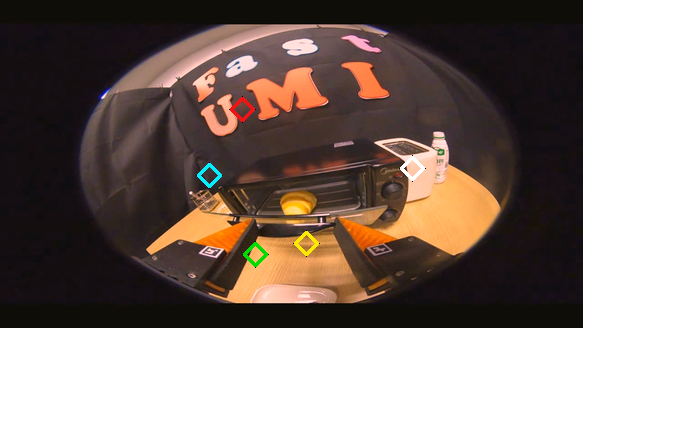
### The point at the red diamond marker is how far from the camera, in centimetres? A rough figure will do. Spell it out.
seventy-four centimetres

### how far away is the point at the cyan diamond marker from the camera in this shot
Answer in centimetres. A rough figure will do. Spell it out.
one hundred three centimetres

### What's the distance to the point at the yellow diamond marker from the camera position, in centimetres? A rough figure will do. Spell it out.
thirty-two centimetres

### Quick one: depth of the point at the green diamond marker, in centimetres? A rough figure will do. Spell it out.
thirty-one centimetres

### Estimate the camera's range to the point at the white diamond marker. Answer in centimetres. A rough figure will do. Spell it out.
twenty-eight centimetres

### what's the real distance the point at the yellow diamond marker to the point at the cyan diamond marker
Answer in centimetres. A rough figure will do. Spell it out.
one hundred centimetres

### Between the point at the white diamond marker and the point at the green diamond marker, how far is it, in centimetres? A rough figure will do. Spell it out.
forty-six centimetres

